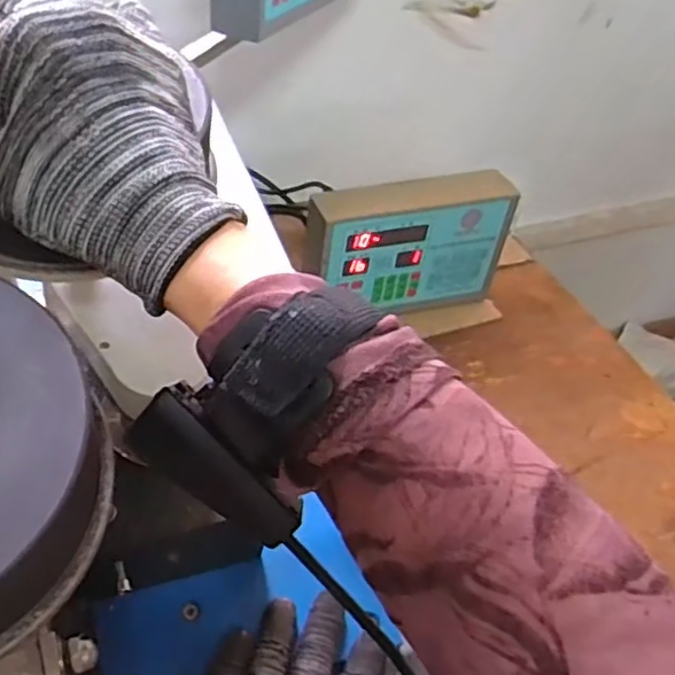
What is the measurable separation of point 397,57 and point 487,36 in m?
0.12

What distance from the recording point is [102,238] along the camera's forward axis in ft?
0.76

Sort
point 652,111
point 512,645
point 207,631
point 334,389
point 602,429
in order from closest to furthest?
1. point 512,645
2. point 334,389
3. point 207,631
4. point 602,429
5. point 652,111

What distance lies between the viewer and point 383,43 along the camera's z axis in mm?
963

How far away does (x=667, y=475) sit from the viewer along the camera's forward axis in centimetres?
76.4

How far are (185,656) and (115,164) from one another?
0.28 metres

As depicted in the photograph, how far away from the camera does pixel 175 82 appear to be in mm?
270

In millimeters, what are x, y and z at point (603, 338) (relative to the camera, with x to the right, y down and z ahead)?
(299, 6, 888)

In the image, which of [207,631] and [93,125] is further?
[207,631]

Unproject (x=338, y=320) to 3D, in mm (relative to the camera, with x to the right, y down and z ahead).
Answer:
(-1, -4, 216)

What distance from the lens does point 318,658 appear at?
0.37 meters

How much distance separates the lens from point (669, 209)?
137.6cm

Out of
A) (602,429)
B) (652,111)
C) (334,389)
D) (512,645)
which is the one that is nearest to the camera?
(512,645)

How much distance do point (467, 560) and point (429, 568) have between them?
0.01 m

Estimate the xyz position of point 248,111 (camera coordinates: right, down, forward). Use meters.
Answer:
(-0.121, -0.286, 0.919)

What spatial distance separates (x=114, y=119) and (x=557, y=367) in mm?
701

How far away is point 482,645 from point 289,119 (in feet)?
2.83

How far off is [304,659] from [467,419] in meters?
0.22

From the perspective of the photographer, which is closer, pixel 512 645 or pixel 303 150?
pixel 512 645

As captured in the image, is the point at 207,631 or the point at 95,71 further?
the point at 207,631

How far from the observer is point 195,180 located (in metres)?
0.25

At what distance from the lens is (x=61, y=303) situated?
35.2 centimetres

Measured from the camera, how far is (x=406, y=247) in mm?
823
